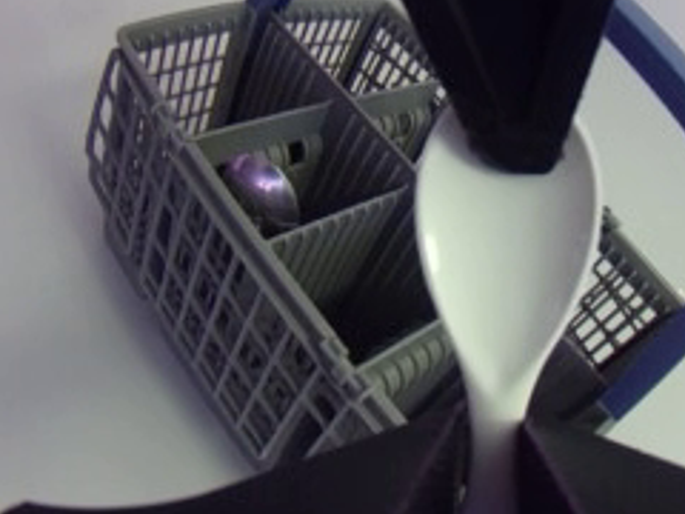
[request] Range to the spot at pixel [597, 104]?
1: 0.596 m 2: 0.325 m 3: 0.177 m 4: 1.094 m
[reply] 1
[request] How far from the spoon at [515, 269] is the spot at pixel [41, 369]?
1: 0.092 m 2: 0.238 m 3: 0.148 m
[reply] 2
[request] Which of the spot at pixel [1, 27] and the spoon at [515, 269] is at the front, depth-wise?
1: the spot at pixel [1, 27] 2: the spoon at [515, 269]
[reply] 2
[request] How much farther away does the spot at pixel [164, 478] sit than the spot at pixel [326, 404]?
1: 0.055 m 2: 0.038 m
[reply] 1
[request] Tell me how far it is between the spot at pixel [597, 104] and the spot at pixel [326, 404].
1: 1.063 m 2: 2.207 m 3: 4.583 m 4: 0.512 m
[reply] 4
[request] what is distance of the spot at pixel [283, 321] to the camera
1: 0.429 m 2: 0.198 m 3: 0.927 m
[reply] 2
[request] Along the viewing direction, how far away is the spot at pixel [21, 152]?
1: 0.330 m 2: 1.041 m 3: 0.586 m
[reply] 1
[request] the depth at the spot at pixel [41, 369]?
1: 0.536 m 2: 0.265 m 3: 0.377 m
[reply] 2
